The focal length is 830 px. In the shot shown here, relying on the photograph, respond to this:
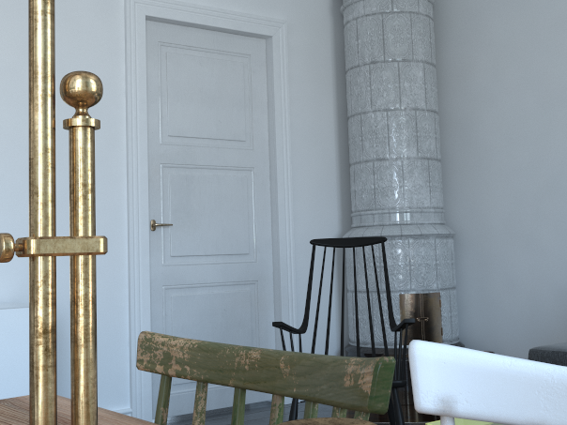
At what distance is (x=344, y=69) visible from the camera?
18.8ft

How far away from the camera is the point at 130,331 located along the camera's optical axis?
4620 mm

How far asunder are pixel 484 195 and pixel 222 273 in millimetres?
1751

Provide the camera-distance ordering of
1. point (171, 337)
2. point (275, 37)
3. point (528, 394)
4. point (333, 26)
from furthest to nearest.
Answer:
point (333, 26) > point (275, 37) > point (171, 337) > point (528, 394)

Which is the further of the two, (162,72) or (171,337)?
(162,72)

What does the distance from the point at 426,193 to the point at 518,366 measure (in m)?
4.58

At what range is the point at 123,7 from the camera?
4731 millimetres

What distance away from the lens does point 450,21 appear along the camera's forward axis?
18.2 ft

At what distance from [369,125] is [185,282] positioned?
1532mm

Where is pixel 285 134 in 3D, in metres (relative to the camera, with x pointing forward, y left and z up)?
(5.35, -0.02, 0.51)

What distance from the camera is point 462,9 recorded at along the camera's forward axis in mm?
5451

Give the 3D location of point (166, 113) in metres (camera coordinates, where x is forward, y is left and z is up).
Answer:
(4.93, 0.70, 0.60)

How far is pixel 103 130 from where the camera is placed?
4611 mm

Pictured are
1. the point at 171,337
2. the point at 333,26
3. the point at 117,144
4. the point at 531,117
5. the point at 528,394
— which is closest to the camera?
the point at 528,394

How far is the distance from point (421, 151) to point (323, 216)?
0.80 m

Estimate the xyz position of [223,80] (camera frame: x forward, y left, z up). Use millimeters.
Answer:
(5185, 377, 837)

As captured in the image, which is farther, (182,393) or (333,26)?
(333,26)

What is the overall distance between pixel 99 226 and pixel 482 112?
253 cm

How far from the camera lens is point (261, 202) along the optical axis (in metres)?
5.30

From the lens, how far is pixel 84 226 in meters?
0.36

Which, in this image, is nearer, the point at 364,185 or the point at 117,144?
the point at 117,144

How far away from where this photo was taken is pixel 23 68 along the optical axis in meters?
4.36

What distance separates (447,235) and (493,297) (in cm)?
49
